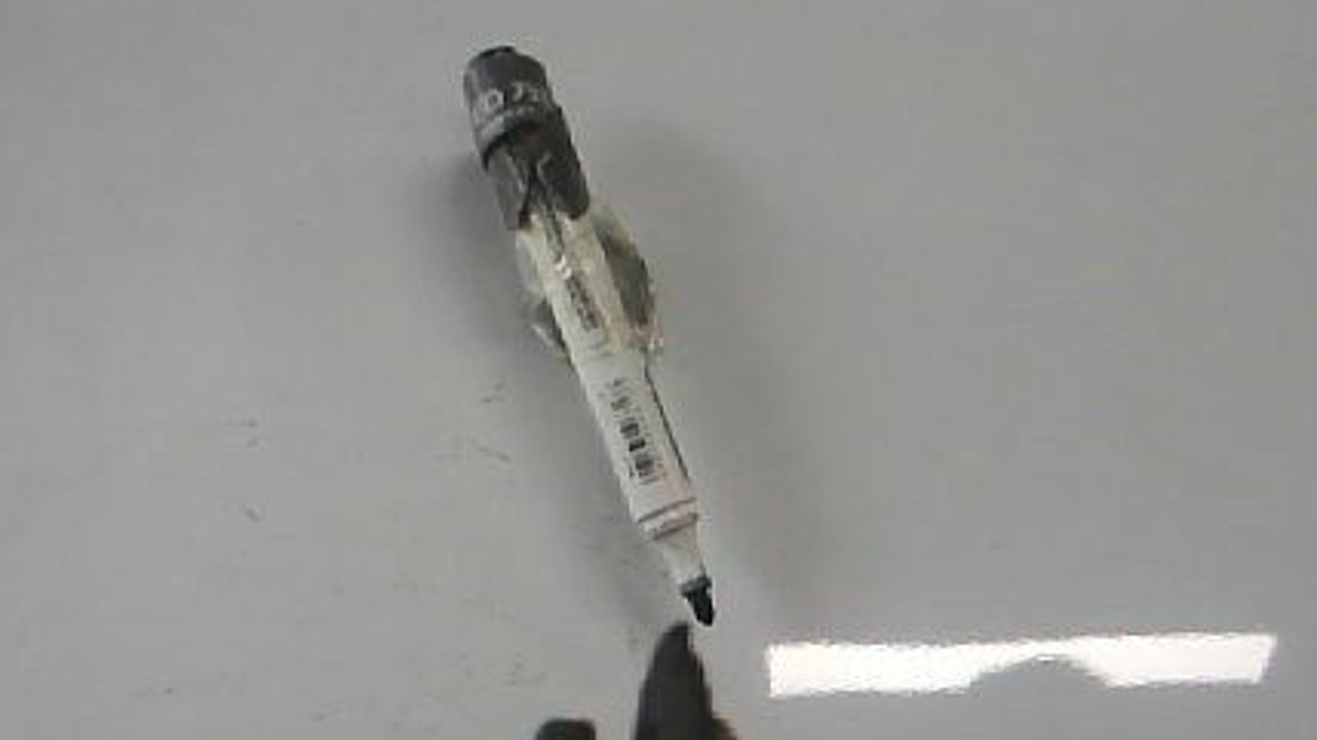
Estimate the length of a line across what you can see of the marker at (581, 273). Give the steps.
Actual size ≈ 13.4 cm
Endpoints: (510, 48), (691, 619)
Apparent size = √((691 − 510)² + (619 − 48)²) = 599 px
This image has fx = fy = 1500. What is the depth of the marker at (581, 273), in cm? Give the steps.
Depth = focal length × actual size / apparent size = 1500 × 13.4 / 599 = 33.6 cm
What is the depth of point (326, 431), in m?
0.351
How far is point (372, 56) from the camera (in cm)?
36.8
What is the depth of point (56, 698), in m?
0.340
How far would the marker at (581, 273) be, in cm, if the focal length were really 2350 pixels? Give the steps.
Depth = focal length × actual size / apparent size = 2350 × 13.4 / 599 = 52.6 cm
